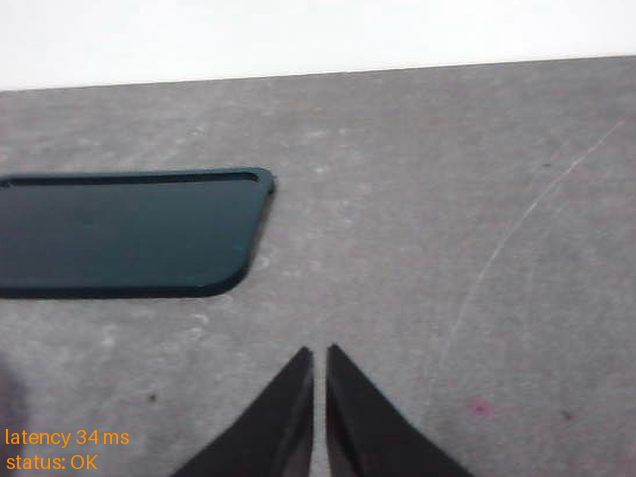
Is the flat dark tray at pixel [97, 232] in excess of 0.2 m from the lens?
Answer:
yes
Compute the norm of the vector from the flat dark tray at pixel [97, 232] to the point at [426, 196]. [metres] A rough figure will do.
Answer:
0.25 m
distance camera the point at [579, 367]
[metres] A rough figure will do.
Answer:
0.26 m
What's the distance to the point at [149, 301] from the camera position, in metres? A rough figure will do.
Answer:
0.33 m
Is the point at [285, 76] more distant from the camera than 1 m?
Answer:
no
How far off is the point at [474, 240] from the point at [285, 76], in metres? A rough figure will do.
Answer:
0.42 m
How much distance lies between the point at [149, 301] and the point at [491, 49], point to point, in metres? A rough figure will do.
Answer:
0.53 m
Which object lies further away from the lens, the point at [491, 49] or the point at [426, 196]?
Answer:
the point at [491, 49]
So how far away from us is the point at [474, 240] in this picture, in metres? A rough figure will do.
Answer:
0.36 m
